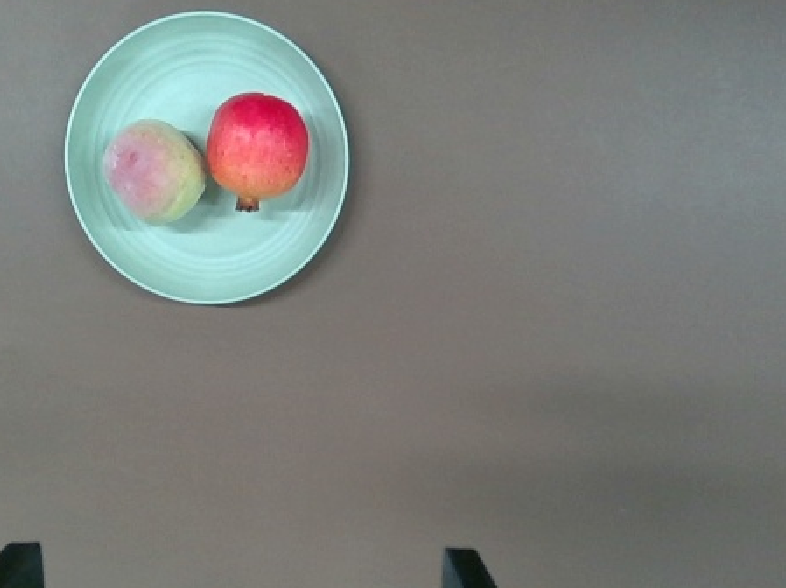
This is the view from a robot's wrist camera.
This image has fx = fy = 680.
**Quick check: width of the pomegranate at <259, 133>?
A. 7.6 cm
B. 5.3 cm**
A

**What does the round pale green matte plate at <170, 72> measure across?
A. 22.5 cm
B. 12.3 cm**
A

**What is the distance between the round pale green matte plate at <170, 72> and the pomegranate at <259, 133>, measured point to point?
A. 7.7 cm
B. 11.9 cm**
B

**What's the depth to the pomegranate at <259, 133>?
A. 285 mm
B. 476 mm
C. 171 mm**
B

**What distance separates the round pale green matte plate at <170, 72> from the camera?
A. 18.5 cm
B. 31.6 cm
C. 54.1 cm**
C

